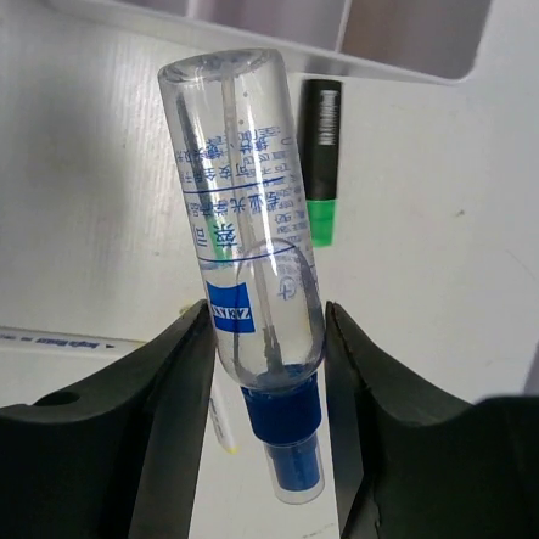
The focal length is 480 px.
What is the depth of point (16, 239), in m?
0.248
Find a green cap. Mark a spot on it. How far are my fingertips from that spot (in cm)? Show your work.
Where the fingertips would meet: pixel (270, 310), depth ~ 14.9 cm
Green cap: pixel (321, 208), depth ~ 30.6 cm
Forward = object depth - fingertip depth = 30.6 - 14.9 = 15.7 cm
Right of the fingertips ~ 2.6 cm
Down from the fingertips ~ -4.8 cm
Total distance = sqrt(forward**2 + right**2 + down**2) = sqrt(15.7**2 + 2.6**2 + (-4.8)**2) = 16.6 cm
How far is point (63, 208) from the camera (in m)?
0.253
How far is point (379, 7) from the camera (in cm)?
21.9
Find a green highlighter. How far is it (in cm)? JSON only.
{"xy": [321, 95], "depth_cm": 28.6}
